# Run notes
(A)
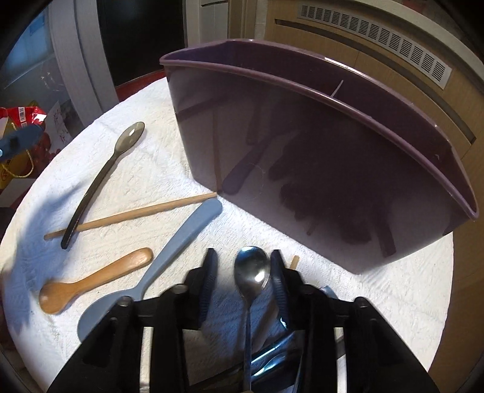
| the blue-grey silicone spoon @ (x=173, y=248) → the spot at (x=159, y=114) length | 18.7 cm. |
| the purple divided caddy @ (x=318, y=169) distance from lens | 7.2 cm. |
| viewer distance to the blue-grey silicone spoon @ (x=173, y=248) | 12.1 cm. |
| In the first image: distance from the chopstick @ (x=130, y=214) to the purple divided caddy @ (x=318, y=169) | 14.0 cm. |
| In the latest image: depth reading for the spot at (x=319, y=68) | 9.3 cm. |
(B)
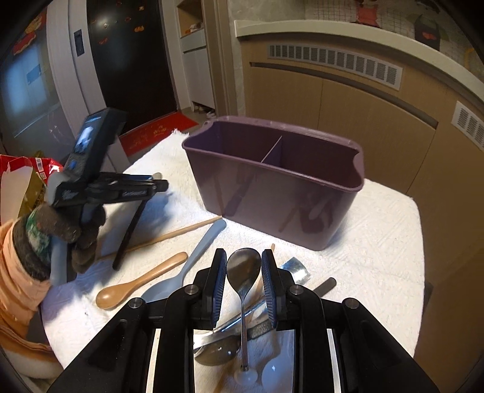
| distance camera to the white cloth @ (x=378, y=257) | 18.5 cm. |
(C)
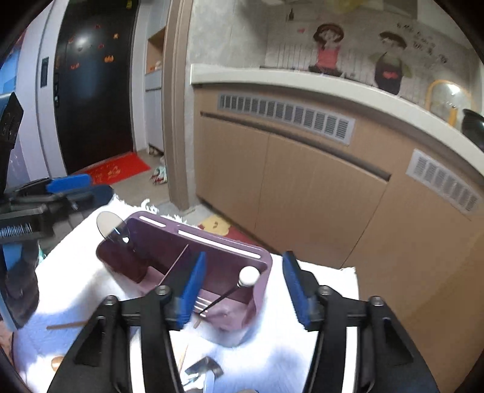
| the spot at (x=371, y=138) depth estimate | 39.8 cm. |
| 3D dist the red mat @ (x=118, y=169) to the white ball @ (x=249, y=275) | 200.3 cm. |
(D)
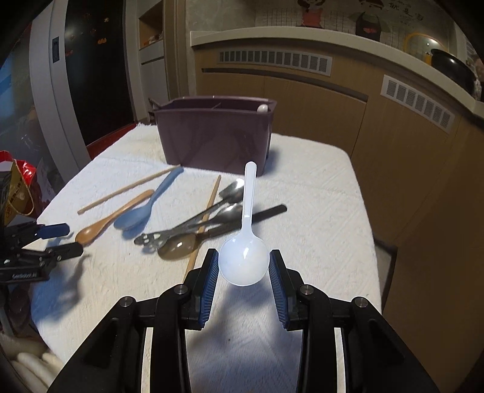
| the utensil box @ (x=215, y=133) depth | 24.7 cm. |
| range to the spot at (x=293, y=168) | 30.6 cm. |
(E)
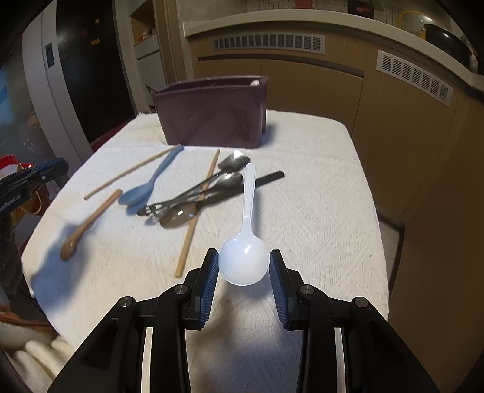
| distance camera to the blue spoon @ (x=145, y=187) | 23.7 cm. |
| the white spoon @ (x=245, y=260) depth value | 11.7 cm. |
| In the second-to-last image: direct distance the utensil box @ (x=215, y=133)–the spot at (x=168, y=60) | 101.4 cm. |
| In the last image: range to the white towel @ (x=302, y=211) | 20.1 cm. |
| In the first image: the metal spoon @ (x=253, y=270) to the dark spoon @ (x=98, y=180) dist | 17.5 cm. |
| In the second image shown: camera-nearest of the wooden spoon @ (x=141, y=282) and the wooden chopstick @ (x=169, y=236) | The wooden spoon. |
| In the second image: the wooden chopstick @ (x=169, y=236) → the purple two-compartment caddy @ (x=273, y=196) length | 14.7 cm. |
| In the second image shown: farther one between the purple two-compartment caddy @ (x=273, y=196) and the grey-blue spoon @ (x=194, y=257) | The grey-blue spoon. |
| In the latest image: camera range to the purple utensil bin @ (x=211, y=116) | 25.5 cm. |
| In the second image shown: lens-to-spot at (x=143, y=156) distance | 38.8 cm. |
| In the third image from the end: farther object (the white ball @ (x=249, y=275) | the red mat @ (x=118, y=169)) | The red mat. |
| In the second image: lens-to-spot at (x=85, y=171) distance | 12.8 cm. |
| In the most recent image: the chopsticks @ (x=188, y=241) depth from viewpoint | 18.2 cm. |
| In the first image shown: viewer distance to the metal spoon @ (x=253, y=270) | 11.3 cm. |
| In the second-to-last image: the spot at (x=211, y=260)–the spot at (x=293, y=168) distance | 24.8 cm. |
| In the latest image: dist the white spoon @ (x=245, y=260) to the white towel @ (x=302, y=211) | 11.0 cm. |
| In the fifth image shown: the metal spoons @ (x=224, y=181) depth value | 23.3 cm. |
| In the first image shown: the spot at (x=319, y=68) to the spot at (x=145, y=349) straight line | 22.4 cm. |
